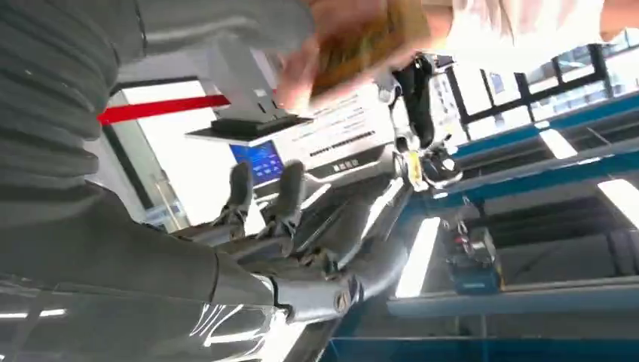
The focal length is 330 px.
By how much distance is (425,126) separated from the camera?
5.906 feet
